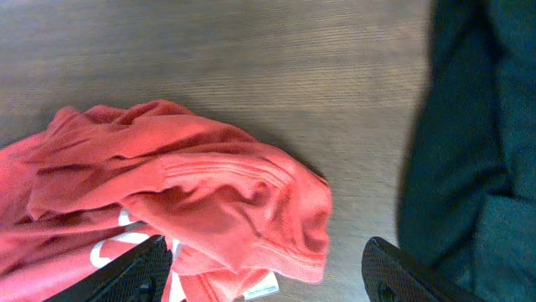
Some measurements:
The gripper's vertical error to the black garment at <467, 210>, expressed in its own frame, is 4.6 centimeters down.
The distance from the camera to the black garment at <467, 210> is 18.9 centimeters.
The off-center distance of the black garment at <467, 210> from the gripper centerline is 14.1 centimeters right.
